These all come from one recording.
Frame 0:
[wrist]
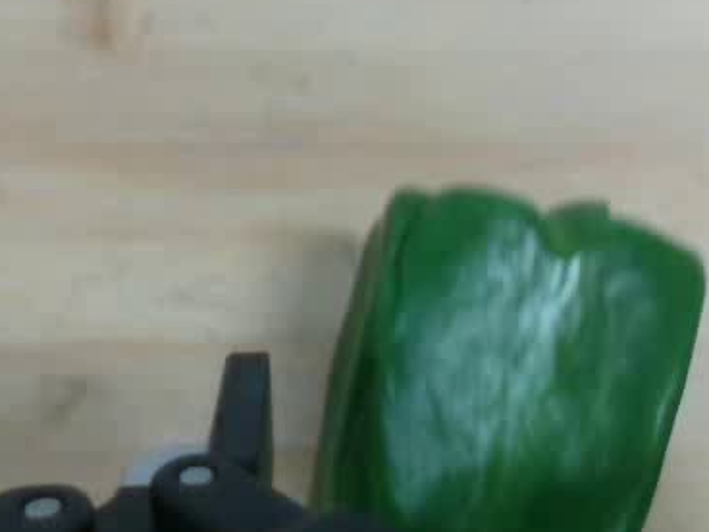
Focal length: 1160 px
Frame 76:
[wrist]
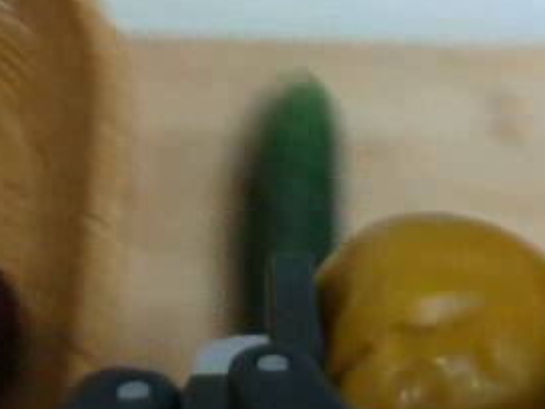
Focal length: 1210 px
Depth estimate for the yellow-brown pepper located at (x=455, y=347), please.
About 6.7 in.

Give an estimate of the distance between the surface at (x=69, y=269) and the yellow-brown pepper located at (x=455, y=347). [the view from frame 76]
About 10.6 in.

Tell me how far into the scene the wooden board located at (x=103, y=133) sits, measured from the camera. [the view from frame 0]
About 10.9 in.

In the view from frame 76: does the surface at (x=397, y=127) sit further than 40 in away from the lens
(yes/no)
No.

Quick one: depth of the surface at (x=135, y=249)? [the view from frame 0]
About 10.6 in.

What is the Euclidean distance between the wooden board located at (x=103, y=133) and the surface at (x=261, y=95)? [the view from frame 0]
About 1.5 in.

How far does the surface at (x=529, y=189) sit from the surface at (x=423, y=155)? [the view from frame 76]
About 1.6 in.

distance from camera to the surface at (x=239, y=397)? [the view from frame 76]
About 5.7 in.

